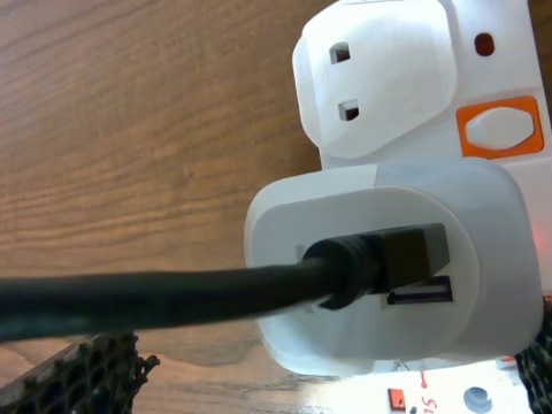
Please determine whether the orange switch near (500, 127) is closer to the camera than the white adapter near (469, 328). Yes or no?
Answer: no
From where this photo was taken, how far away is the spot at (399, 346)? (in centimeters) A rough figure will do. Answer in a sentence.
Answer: The z-distance from the camera to the spot at (399, 346) is 8 cm.
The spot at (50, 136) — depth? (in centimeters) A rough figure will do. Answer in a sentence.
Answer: The picture puts the spot at (50, 136) at a depth of 23 cm.
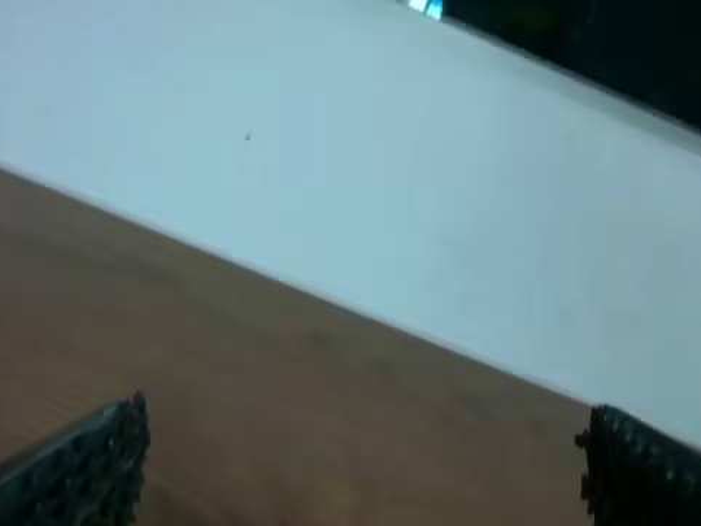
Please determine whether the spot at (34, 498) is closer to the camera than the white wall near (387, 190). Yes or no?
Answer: yes
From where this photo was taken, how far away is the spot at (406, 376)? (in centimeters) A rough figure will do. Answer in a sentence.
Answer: The z-distance from the camera to the spot at (406, 376) is 57 cm.
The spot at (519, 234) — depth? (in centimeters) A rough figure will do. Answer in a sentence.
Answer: The picture puts the spot at (519, 234) at a depth of 59 cm.
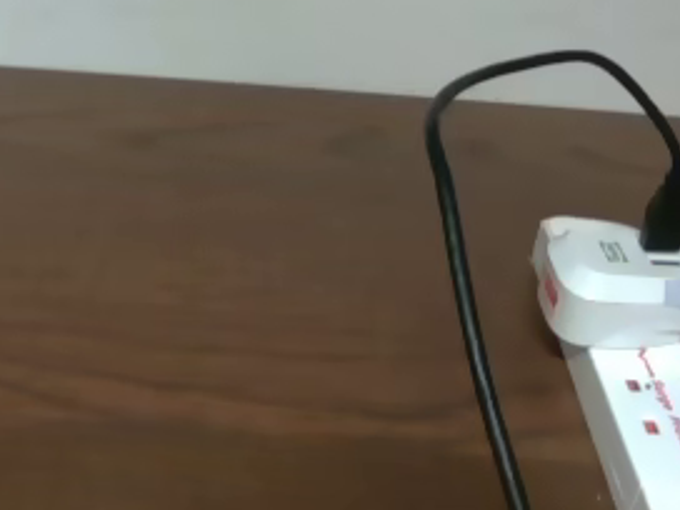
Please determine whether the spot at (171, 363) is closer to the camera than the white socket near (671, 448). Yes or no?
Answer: no
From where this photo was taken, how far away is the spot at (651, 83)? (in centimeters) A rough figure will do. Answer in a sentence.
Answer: The z-distance from the camera to the spot at (651, 83) is 59 cm.
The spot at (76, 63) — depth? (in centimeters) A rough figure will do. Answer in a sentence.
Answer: The picture puts the spot at (76, 63) at a depth of 60 cm.
